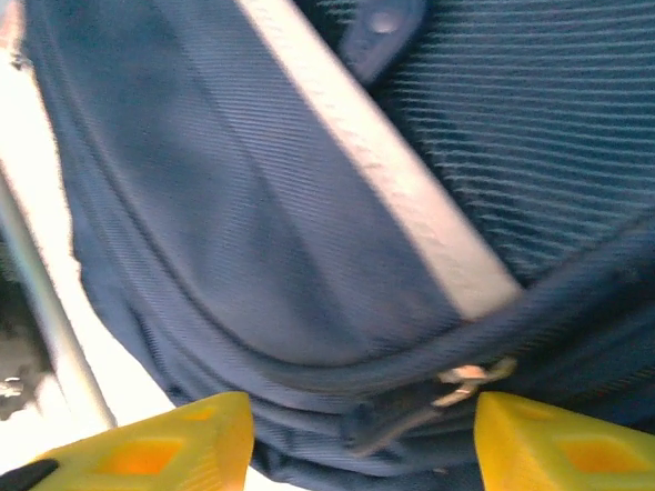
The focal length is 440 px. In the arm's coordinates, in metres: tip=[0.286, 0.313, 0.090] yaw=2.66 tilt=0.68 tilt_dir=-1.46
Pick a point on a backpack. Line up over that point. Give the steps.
Backpack: pixel (420, 236)
Going straight down, the gripper lands at: (367, 407)
Gap right in the image ≈ 0.017 m
Gap up in the image ≈ 0.036 m
Image right, in the arm's axes = (cos(yaw), sin(yaw)) = (cos(2.66), sin(2.66)) = (-0.886, 0.463)
Image up, in the arm's axes = (-sin(yaw), cos(yaw)) = (-0.463, -0.886)
Move = gap right × image right + gap up × image up = 0.017 × (-0.886, 0.463) + 0.036 × (-0.463, -0.886) = (-0.032, -0.024) m
New position = tip + move = (0.286, 0.313) + (-0.032, -0.024) = (0.254, 0.289) m
Length of the move = √((-0.032)² + (-0.024)²) = 0.040 m
Lined up before moving (within 0.02 m)? 0.040 ≥ 0.02, so no
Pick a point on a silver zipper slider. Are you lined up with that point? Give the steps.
Silver zipper slider: pixel (470, 376)
Going straight down, the gripper lands at: (367, 407)
Gap right in the image ≈ 0.024 m
Gap up in the image ≈ 0.009 m
Image right, in the arm's axes = (cos(yaw), sin(yaw)) = (cos(2.66), sin(2.66)) = (-0.886, 0.463)
Image up, in the arm's axes = (-sin(yaw), cos(yaw)) = (-0.463, -0.886)
Move = gap right × image right + gap up × image up = 0.024 × (-0.886, 0.463) + 0.009 × (-0.463, -0.886) = (-0.025, 0.003) m
New position = tip + move = (0.286, 0.313) + (-0.025, 0.003) = (0.261, 0.316) m
Length of the move = √((-0.025)² + 0.003²) = 0.025 m
Lined up (within 0.02 m)? 0.025 ≥ 0.02, so no
